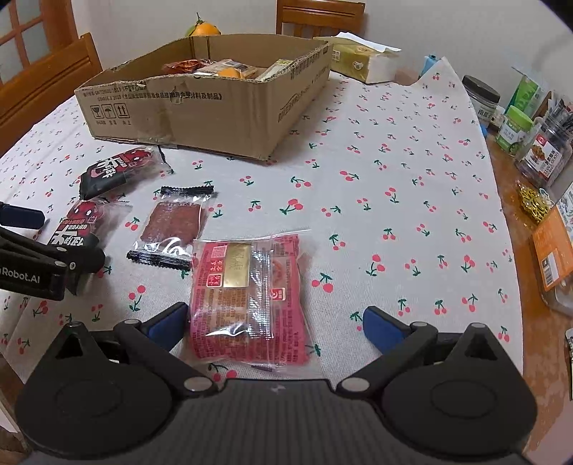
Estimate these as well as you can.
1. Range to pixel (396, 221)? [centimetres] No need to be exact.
20cm, roughly.
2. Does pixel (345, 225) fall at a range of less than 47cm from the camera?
yes
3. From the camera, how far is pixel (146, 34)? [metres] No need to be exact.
1.09m from the camera.
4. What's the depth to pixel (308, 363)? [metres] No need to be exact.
Maybe 0.14m.
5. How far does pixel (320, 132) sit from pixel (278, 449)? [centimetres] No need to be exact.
Somewhere around 28cm.
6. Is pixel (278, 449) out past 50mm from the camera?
no
